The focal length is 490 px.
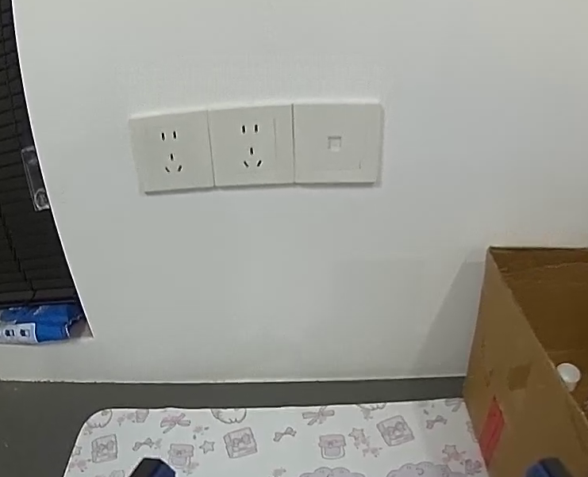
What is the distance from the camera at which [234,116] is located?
48.3cm

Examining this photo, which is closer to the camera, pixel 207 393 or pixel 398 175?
pixel 398 175

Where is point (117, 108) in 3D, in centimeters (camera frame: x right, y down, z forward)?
(-18.8, -14.4, 48.5)

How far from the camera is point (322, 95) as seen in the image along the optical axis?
18.63 inches

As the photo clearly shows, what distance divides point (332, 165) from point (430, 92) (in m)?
0.13

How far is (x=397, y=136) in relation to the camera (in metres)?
0.49

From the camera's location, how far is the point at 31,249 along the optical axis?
0.62m

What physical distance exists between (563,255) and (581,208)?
0.205 feet

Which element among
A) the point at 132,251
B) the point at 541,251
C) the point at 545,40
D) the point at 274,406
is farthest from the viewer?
the point at 274,406

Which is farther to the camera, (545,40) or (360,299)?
(360,299)

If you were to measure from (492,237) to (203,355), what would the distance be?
40.4cm

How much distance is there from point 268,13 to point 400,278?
0.34 metres

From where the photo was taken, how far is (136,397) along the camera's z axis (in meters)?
0.65

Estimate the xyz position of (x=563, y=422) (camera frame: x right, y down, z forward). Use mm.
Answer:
(206, 136, 311)

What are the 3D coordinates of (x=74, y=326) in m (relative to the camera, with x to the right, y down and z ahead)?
(-0.322, 0.116, 0.653)

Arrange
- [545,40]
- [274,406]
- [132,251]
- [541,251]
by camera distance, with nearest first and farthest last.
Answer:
[545,40] → [541,251] → [132,251] → [274,406]

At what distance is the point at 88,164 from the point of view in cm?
51.5

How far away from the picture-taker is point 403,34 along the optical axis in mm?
437

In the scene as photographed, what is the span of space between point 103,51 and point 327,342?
0.45 m

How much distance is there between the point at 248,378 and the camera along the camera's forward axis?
0.66m

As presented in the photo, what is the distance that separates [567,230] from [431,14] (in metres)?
0.30

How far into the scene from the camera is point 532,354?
1.234ft

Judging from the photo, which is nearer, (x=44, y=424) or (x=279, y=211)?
(x=279, y=211)
